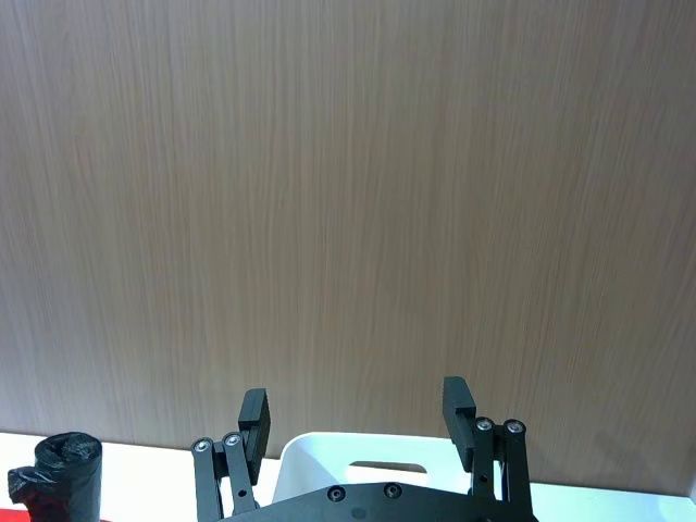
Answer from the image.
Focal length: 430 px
Prompt: Is pixel (554,71) in front of pixel (120,149), as seen from the camera? Write 1 for yes and 0 for no.
Response: 1

Prompt: Distance to pixel (305,301) exceeds distance to pixel (509,114) by how much?
Response: 7.8 centimeters

Prompt: Estimate the camera's range to pixel (176,483).
Response: 48.0 centimeters

Prompt: What depth would a depth sensor at the camera report for pixel (324,322)?
Response: 45.0 centimeters

Prompt: Let me know whether pixel (17,98) is farther from the camera than 17 centimeters. Write 1 for yes and 0 for no.
Response: 1

Prompt: distance from pixel (176,483) to pixel (324,322)?
Response: 25.4 centimeters

